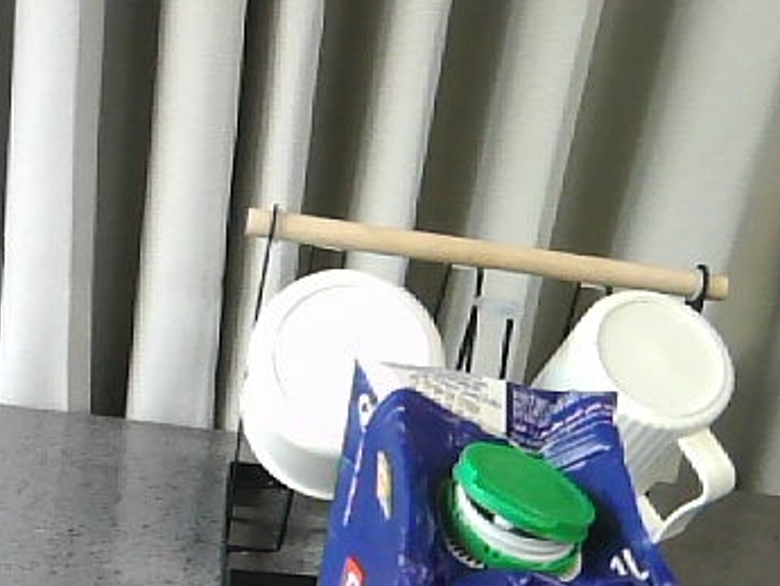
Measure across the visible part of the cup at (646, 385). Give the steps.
Actual span: about 10.0 cm
Edge pixels: (589, 311), (729, 492)
Apparent span = sqrt((729 - 589)^2 + (492 - 311)^2) = 229 px
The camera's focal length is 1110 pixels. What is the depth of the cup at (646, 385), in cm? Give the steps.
Depth = focal length * actual span / apparent span = 1110 * 10.0 / 229 = 48.5 cm
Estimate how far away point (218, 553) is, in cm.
56.9
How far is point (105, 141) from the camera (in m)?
0.670
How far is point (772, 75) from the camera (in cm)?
65.4
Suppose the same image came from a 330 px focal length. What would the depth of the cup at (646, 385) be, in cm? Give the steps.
Depth = focal length * actual span / apparent span = 330 * 10.0 / 229 = 14.4 cm
